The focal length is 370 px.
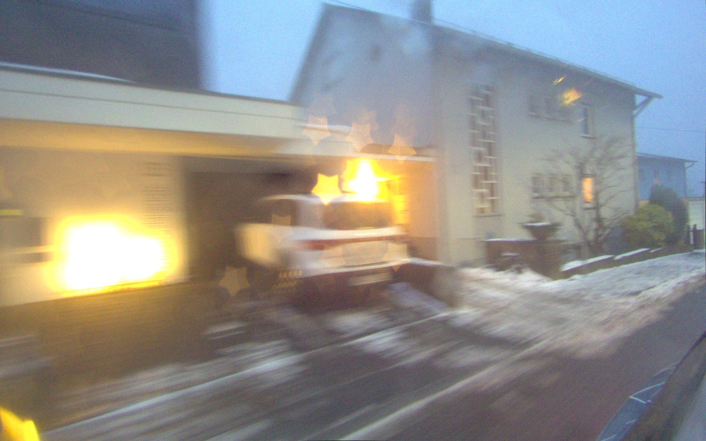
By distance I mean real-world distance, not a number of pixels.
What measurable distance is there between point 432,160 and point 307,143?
14.2 feet

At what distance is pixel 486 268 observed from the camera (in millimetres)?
9232

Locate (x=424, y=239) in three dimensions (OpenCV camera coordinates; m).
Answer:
(2.27, 0.64, 10.81)

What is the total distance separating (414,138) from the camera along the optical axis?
432 inches

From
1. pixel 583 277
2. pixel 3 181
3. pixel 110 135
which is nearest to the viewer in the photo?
pixel 110 135

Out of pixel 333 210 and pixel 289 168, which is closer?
pixel 333 210

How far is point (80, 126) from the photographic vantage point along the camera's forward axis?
15.1 ft

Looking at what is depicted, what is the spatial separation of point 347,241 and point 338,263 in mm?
325

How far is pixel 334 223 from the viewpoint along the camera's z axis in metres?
5.08

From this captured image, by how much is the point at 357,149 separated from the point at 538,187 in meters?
7.35

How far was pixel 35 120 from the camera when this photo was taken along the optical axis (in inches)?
168

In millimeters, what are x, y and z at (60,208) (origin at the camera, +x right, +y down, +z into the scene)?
(-4663, -123, 5919)

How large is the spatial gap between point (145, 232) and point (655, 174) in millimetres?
35341

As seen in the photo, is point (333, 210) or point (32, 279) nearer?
point (333, 210)

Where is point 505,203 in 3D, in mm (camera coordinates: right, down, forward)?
(5034, -392, 11715)

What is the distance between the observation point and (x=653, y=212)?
13.6 meters

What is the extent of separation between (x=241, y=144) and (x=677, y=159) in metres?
38.0

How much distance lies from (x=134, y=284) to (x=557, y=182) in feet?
44.7

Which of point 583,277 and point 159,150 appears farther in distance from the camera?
point 583,277

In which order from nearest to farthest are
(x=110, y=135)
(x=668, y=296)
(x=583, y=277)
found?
(x=110, y=135), (x=668, y=296), (x=583, y=277)

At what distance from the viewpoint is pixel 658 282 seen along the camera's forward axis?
25.7 ft

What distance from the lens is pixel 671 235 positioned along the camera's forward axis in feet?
46.9

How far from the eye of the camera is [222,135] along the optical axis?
554cm
